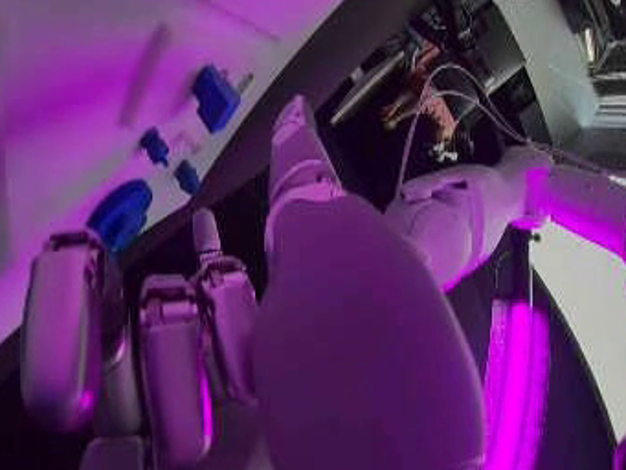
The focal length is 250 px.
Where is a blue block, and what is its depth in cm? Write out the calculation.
Location: (219, 100)
Edges: (198, 112), (227, 83)
Size in pixels = sqrt((227 - 198)^2 + (112 - 83)^2) = 41 px
Physical size ≈ 2.1 cm
Depth = focal length * physical size / size in pixels = 250 * 2.1 / 41 = 12.8 cm
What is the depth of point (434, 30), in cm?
42.9
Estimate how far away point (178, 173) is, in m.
0.230
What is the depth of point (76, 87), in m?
0.071
